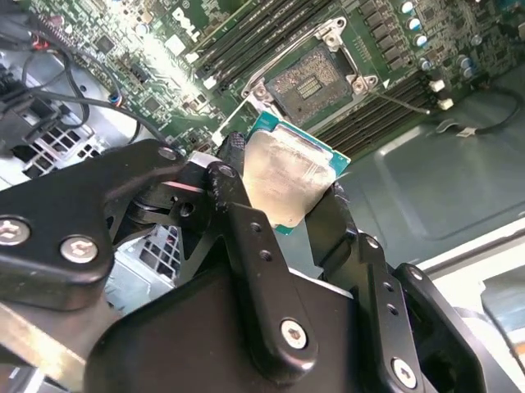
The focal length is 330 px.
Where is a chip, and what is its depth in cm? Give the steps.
Position in the image: (312, 85)
Edge pixels: (281, 107), (337, 67)
Size in pixels = sqrt((337 - 281)**2 + (107 - 67)**2) = 69 px
True size ~ 5.7 cm
Distance = focal length * true size / size in pixels = 330 * 5.7 / 69 = 27.3 cm
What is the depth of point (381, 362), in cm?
6.7
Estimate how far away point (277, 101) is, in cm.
28.6
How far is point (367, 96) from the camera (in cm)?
28.6
